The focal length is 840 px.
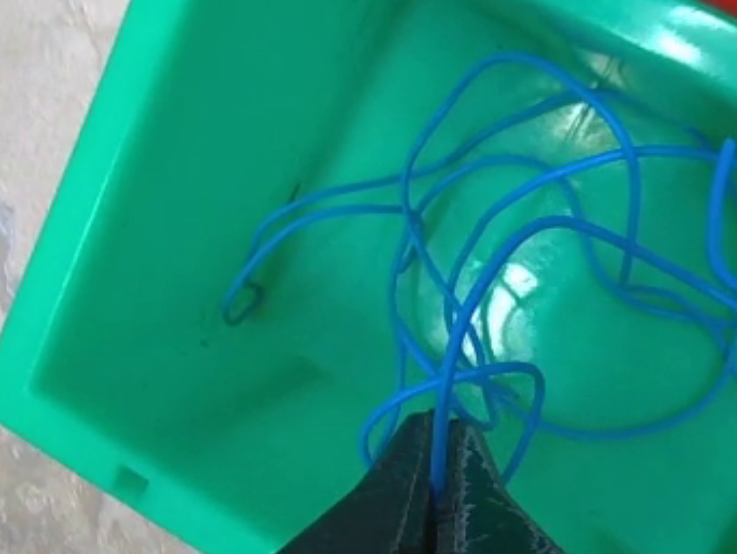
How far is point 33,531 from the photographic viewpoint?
0.272 m

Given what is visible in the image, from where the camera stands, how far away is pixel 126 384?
0.170 metres

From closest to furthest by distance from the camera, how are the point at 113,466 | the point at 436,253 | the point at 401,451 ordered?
the point at 401,451, the point at 113,466, the point at 436,253

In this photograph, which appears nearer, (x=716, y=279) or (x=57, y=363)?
(x=57, y=363)

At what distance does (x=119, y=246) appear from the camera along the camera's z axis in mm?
162

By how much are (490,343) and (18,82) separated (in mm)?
154

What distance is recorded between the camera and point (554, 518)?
201 millimetres

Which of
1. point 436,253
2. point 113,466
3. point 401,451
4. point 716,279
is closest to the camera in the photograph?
point 401,451

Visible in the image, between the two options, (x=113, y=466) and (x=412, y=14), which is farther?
(x=412, y=14)

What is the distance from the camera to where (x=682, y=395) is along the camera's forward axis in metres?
0.195

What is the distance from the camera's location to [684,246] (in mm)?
190

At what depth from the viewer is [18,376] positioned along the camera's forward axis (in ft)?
0.534

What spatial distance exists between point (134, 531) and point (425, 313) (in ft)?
0.376

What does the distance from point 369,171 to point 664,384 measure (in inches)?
3.56

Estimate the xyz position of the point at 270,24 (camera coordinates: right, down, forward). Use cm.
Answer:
(-1.8, -4.8, 16.6)

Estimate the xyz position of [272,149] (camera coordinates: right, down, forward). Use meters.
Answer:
(-0.021, -0.028, 0.193)

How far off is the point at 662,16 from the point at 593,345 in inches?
3.97

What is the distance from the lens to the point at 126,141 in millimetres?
150

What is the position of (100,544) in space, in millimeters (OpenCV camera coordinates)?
(-80, 80, 263)

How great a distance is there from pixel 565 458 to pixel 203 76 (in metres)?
0.123

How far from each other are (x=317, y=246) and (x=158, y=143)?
0.072 metres

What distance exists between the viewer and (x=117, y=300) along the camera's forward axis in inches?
6.64

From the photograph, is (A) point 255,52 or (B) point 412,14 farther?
(B) point 412,14
